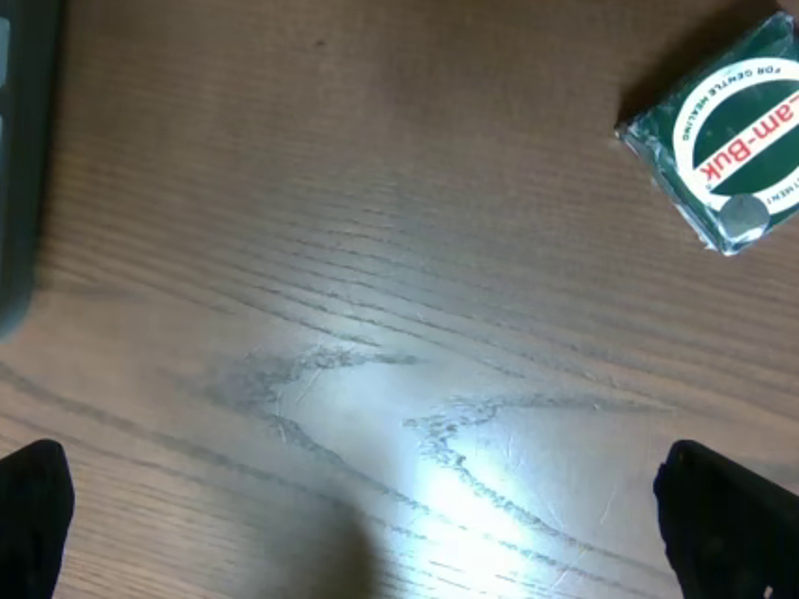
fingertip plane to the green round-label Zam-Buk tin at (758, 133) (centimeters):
14.3
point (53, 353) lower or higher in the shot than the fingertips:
higher
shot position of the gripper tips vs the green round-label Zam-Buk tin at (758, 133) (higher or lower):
lower
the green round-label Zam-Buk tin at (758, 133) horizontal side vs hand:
right
